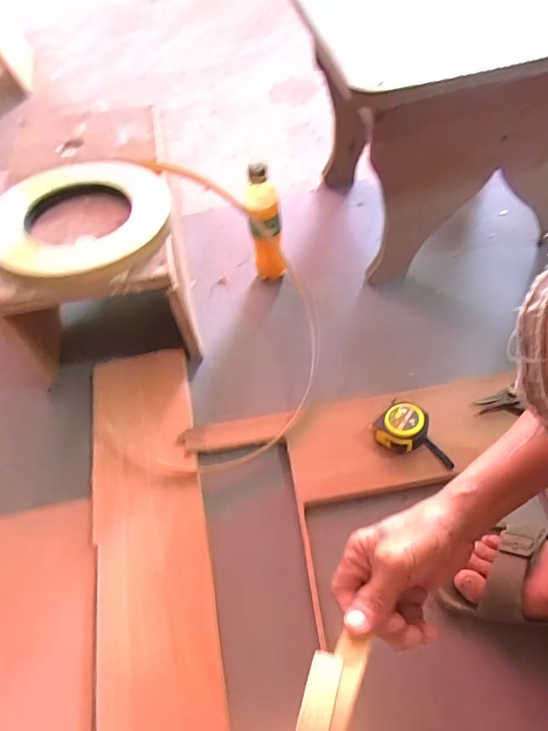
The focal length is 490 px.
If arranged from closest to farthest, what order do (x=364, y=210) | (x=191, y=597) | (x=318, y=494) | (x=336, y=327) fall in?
1. (x=191, y=597)
2. (x=318, y=494)
3. (x=336, y=327)
4. (x=364, y=210)

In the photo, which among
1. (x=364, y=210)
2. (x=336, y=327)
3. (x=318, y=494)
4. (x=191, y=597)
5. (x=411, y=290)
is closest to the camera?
(x=191, y=597)

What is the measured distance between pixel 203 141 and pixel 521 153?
0.725m

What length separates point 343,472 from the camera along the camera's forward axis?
2.060 ft

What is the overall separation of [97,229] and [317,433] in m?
0.429

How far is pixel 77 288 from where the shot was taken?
68.3cm

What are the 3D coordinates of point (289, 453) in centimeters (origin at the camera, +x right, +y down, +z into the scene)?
(2.2, 12.2, 64.4)

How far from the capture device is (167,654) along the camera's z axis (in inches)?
20.50

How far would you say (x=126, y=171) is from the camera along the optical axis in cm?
83.3

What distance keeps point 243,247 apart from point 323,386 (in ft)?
1.350

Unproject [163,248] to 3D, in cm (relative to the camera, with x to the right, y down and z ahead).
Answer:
(-15.1, -15.7, 72.8)

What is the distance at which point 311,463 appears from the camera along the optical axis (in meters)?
0.635

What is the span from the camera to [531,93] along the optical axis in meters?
0.661

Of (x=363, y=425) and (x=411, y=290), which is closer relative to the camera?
(x=363, y=425)

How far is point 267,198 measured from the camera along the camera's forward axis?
80.0 centimetres

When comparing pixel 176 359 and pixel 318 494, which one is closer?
pixel 318 494

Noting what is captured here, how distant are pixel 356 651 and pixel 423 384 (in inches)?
18.35

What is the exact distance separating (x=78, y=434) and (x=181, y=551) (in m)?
0.287

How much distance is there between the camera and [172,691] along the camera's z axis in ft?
1.628

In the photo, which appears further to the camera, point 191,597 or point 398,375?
point 398,375

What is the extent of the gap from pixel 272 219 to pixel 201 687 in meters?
0.661

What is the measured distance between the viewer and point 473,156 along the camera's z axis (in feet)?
2.315

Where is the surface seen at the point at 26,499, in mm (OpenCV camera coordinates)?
(-357, 199, 718)
